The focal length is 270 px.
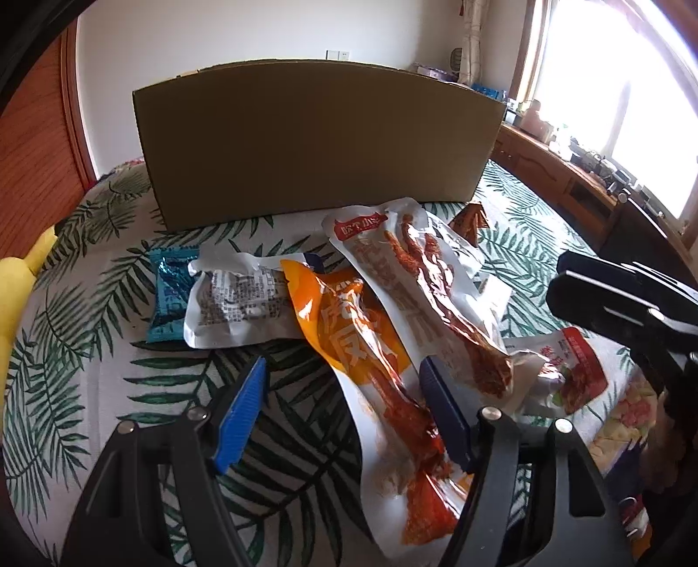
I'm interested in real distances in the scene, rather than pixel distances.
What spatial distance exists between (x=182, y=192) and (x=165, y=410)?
0.146 m

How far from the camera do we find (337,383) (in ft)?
0.410

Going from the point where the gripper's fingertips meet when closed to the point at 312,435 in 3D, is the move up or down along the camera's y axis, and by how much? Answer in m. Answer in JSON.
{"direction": "down", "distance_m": 0.030}

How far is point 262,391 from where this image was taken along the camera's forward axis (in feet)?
0.345

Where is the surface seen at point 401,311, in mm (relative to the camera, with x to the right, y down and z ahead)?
(28, 11, 138)

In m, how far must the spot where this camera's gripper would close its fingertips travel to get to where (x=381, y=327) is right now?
0.024

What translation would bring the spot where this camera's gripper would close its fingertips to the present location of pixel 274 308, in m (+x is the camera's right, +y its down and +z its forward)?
(-0.036, -0.025, 0.000)

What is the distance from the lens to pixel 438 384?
9.2 cm

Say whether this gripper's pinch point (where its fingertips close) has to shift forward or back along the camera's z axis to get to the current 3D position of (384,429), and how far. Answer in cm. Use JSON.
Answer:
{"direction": "back", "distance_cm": 3.3}

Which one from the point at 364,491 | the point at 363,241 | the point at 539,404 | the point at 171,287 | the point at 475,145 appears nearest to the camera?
the point at 364,491

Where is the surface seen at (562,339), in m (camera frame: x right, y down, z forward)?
(0.143, 0.033, 0.133)

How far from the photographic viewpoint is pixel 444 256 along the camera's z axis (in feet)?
0.534

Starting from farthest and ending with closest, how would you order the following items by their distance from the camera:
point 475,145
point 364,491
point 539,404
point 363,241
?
point 475,145 > point 363,241 > point 539,404 > point 364,491

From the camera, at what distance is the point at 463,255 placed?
0.189 metres

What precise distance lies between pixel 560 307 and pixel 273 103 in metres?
0.187

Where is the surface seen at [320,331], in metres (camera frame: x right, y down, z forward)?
(-0.012, 0.019, 0.124)

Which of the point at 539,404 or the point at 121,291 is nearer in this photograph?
the point at 539,404

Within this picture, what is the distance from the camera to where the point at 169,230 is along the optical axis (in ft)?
0.586

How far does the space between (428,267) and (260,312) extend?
0.096 m

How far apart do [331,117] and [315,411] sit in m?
0.176

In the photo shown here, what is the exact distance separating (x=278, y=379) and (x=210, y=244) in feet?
0.377

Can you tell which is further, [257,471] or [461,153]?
[461,153]

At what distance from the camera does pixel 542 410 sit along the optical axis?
0.343 feet

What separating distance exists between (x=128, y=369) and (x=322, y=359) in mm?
113

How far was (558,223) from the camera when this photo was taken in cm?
28.9

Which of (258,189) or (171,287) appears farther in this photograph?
(258,189)

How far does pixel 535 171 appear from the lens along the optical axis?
98.5 cm
